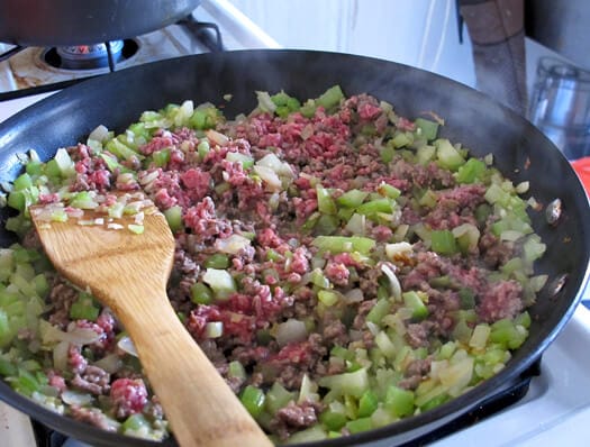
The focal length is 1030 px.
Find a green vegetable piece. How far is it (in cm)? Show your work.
Pixel: (344, 244)
Endpoints: (311, 243), (374, 245)
Size in pixels = sqrt((374 - 311)^2 + (245 - 243)^2) = 63 px
Actual size ≈ 3.6 cm
Distance from the camera = focal length * actual size / size in pixels = 1030 * 3.6 / 63 = 58.9 cm
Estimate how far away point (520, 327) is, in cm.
52.8
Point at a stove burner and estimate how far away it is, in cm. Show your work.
Pixel: (90, 55)
Endpoints: (45, 60), (137, 48)
Size in pixels = sqrt((137 - 45)^2 + (60 - 48)^2) = 93 px
Actual size ≈ 6.9 cm
Distance from the camera = focal length * actual size / size in pixels = 1030 * 6.9 / 93 = 76.4 cm
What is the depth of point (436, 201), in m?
0.626
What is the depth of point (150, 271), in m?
0.549
